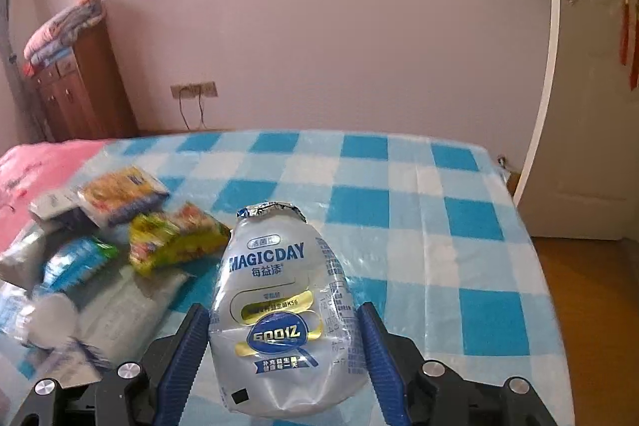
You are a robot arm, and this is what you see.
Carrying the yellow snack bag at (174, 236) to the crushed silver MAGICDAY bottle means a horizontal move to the right in the frame.
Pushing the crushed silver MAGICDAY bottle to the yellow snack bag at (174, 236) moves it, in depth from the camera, farther
